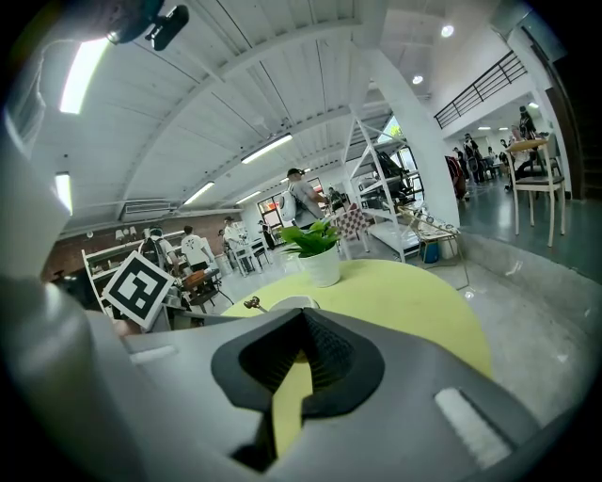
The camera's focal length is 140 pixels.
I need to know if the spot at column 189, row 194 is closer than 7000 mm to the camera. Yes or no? yes
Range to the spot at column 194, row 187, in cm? 328.3
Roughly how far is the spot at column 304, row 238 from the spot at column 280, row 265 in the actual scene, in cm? 320.5
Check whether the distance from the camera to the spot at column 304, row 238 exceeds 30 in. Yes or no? no
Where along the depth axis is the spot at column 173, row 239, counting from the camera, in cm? 353.1
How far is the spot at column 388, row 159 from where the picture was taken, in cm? 122.2
